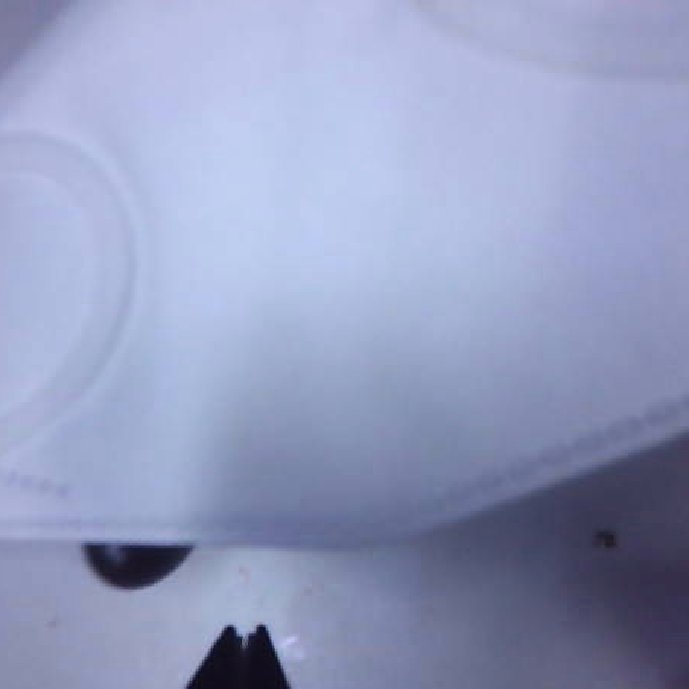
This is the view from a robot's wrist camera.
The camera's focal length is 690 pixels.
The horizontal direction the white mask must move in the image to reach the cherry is left.
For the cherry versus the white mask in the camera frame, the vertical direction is down.
